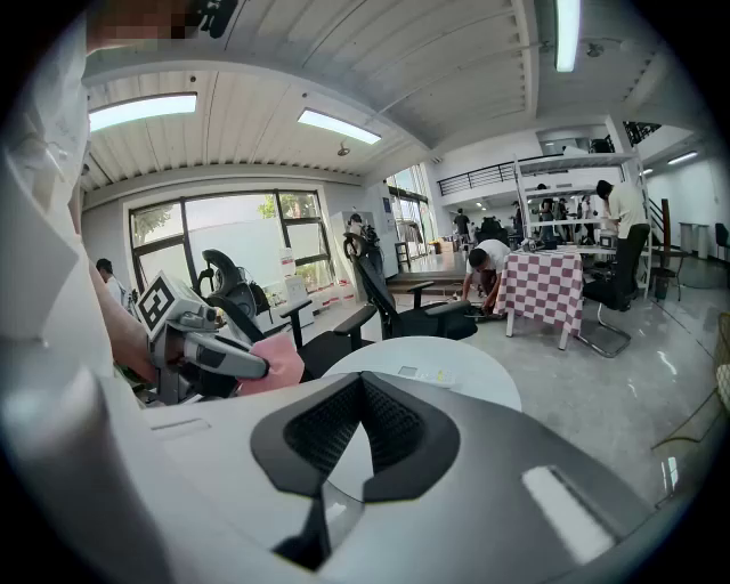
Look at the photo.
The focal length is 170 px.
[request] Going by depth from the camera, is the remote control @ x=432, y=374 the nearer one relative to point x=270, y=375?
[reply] no
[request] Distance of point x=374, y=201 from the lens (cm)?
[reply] Approximately 428.8 cm.
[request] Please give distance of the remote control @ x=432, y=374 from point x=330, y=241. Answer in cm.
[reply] I'd say 358.1 cm.
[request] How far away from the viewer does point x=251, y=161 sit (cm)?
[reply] Estimated at 218.6 cm.
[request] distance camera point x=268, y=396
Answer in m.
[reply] I'd say 0.064 m.
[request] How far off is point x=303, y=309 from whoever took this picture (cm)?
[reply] 275.2 cm from the camera.
